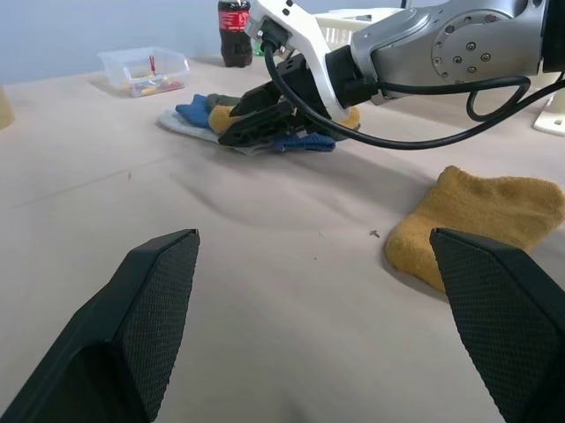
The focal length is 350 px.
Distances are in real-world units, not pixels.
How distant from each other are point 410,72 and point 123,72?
464 mm

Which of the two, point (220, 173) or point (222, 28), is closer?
point (220, 173)

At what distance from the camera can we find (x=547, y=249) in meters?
0.24

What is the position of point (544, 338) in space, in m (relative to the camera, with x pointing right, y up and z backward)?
(0.044, -0.022, -0.060)

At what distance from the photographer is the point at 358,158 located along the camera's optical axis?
0.36 metres

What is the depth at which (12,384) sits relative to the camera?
0.528 ft

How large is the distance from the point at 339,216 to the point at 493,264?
0.20 m

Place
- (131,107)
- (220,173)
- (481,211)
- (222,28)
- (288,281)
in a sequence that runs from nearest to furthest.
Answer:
(288,281) → (481,211) → (220,173) → (131,107) → (222,28)

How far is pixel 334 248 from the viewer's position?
24.0 cm

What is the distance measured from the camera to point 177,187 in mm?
307

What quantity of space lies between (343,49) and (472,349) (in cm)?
25.6

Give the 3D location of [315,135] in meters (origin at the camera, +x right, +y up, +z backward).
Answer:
(0.029, 0.078, -0.348)

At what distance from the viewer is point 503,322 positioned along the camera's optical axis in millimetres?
70

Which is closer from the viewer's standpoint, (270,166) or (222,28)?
(270,166)

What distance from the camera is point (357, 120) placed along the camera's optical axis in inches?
14.18

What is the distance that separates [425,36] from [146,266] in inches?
9.80

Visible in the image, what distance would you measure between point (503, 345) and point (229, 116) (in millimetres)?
334

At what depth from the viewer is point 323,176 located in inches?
12.75

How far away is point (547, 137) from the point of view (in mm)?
418

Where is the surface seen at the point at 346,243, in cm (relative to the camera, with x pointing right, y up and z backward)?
(4.2, -2.1, -24.5)

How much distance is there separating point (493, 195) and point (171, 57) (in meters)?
0.54

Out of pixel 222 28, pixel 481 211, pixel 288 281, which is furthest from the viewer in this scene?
pixel 222 28
